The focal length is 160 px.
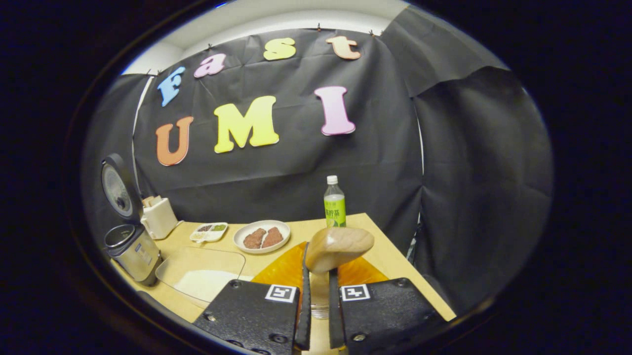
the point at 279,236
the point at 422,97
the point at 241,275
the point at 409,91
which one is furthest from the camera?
the point at 409,91

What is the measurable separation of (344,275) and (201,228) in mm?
732

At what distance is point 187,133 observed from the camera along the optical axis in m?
0.639

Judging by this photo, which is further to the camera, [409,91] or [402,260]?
[409,91]

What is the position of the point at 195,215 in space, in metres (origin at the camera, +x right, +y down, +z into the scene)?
(-0.682, 0.225, 0.699)

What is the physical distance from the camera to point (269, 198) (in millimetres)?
784

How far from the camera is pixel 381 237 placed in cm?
44.5

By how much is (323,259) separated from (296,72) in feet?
3.246

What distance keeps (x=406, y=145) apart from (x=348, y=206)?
0.501 metres

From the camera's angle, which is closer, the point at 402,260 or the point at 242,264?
the point at 402,260

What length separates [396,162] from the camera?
30.58 inches

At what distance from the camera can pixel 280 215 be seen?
2.646 ft

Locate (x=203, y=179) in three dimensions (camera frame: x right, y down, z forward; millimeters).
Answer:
(-597, -7, 696)

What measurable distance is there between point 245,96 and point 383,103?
2.501 ft

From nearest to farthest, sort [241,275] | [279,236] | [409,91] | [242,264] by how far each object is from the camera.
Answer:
[241,275], [242,264], [279,236], [409,91]

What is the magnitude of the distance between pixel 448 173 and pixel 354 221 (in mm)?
572

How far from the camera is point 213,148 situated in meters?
0.694

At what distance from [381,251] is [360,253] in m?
0.393

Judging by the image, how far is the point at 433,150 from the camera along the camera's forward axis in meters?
0.678

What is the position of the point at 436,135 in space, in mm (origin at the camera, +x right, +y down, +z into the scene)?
(638, -270, 627)

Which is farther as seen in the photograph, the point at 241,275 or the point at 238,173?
the point at 238,173

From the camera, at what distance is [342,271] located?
8.5 centimetres

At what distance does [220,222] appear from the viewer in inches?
29.23
